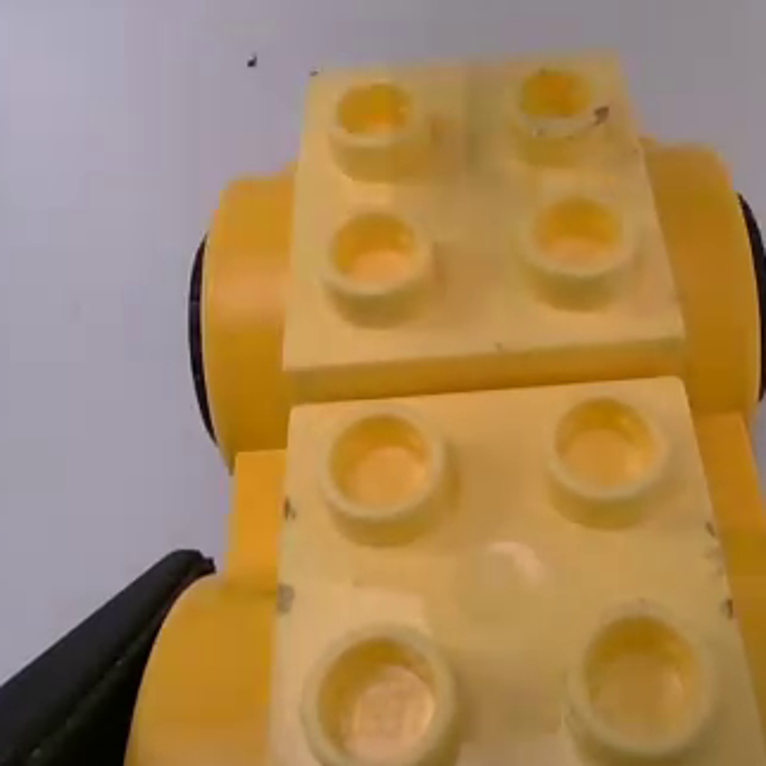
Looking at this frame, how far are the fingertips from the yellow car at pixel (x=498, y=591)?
Roughly 34 millimetres
